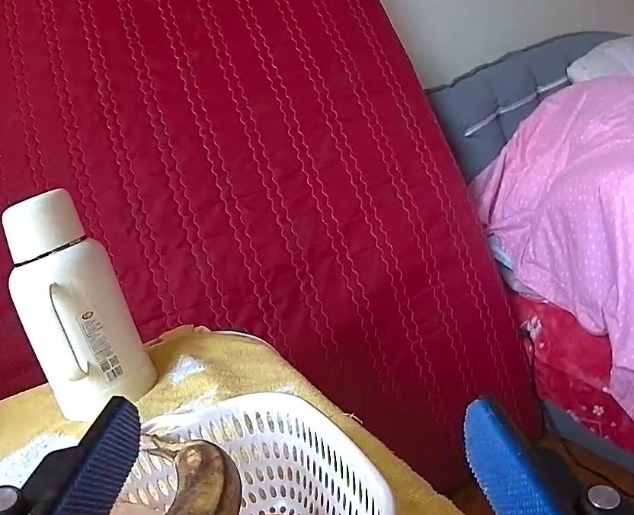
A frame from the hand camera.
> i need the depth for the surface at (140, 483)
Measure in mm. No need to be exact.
Estimated at 239mm.
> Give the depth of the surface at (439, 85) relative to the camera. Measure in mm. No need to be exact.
The camera is 1486mm from the surface at (439, 85).
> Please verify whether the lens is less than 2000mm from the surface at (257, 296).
yep
